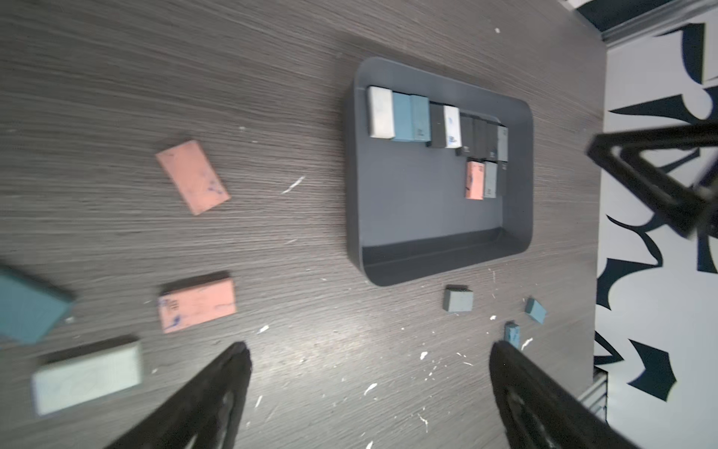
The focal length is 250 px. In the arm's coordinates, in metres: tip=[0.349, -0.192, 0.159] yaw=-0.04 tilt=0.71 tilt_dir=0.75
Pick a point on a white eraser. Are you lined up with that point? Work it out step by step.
White eraser: at (380, 103)
Going straight down, the gripper lands at: (281, 280)
Error right in the image ≈ 0.090 m
Error up in the image ≈ 0.156 m
Image right, in the arm's axes = (cos(yaw), sin(yaw)) = (cos(-0.04), sin(-0.04)) = (0.999, -0.040)
Image up, in the arm's axes = (-sin(yaw), cos(yaw)) = (0.040, 0.999)
Move = error right * image right + error up * image up = 0.090 * (0.999, -0.040) + 0.156 * (0.040, 0.999) = (0.096, 0.152) m
New position = tip + move = (0.349, -0.192) + (0.096, 0.152) = (0.445, -0.040) m
Distance to move = sqrt(0.096^2 + 0.152^2) = 0.180 m
Lined up (within 0.02 m)? 0.180 >= 0.02, so no
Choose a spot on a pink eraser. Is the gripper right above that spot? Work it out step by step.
Pink eraser: at (183, 159)
Going straight down, the gripper lands at: (281, 280)
Error right in the image ≈ -0.069 m
Error up in the image ≈ 0.088 m
Image right, in the arm's axes = (cos(yaw), sin(yaw)) = (cos(-0.04), sin(-0.04)) = (0.999, -0.040)
Image up, in the arm's axes = (-sin(yaw), cos(yaw)) = (0.040, 0.999)
Move = error right * image right + error up * image up = -0.069 * (0.999, -0.040) + 0.088 * (0.040, 0.999) = (-0.065, 0.091) m
New position = tip + move = (0.349, -0.192) + (-0.065, 0.091) = (0.284, -0.101) m
Distance to move = sqrt((-0.065)^2 + 0.091^2) = 0.112 m
Lined up (within 0.02 m)? 0.112 >= 0.02, so no
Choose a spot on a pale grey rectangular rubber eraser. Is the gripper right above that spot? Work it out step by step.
Pale grey rectangular rubber eraser: at (457, 296)
Going straight down, the gripper lands at: (281, 280)
Error right in the image ≈ 0.215 m
Error up in the image ≈ -0.042 m
Image right, in the arm's axes = (cos(yaw), sin(yaw)) = (cos(-0.04), sin(-0.04)) = (0.999, -0.040)
Image up, in the arm's axes = (-sin(yaw), cos(yaw)) = (0.040, 0.999)
Move = error right * image right + error up * image up = 0.215 * (0.999, -0.040) + (-0.042) * (0.040, 0.999) = (0.213, -0.051) m
New position = tip + move = (0.349, -0.192) + (0.213, -0.051) = (0.562, -0.243) m
Distance to move = sqrt(0.213^2 + (-0.051)^2) = 0.219 m
Lined up (within 0.02 m)? 0.219 >= 0.02, so no
